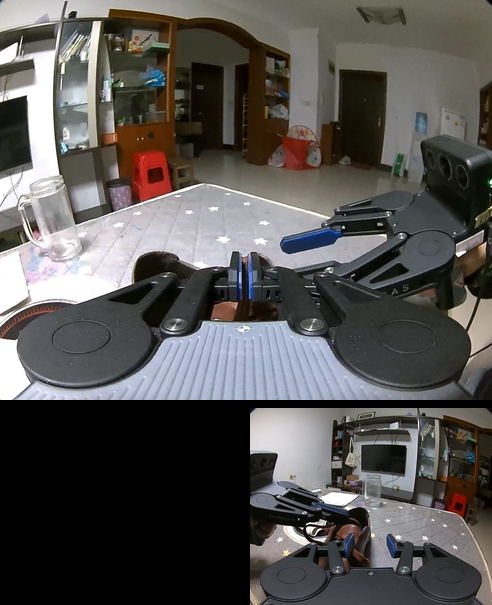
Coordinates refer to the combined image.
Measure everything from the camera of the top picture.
Please report the distance between the lens and the surface at (166, 104). (in m)
=> The camera is 2.49 m from the surface at (166, 104).
For the surface at (203, 85) and the surface at (382, 151), which is farther from the camera?
=> The surface at (203, 85) is further away.
I want to know how far the surface at (203, 85) is from the surface at (382, 151). (in m)
=> Close to 4.08 m.
